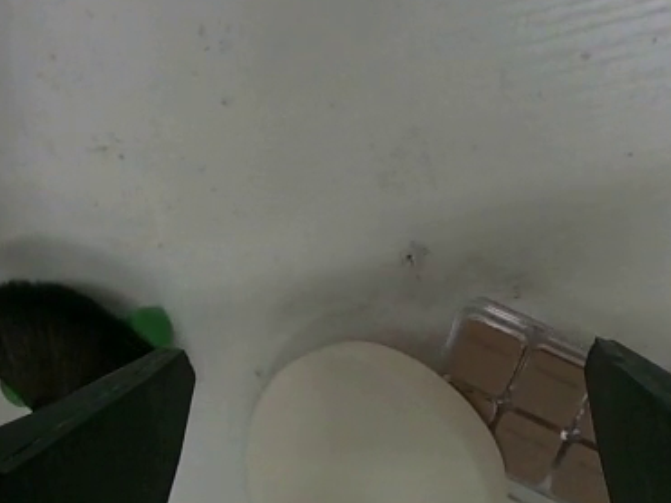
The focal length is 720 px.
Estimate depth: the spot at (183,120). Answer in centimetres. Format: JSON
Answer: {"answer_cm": 24.0}
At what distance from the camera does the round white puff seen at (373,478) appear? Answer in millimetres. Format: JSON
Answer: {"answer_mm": 216}
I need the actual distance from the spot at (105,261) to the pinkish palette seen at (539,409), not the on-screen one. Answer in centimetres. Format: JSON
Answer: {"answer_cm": 16.0}
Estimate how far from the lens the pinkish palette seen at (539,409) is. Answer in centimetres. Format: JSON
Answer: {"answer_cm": 20.0}
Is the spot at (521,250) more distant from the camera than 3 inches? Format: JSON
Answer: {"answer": true}
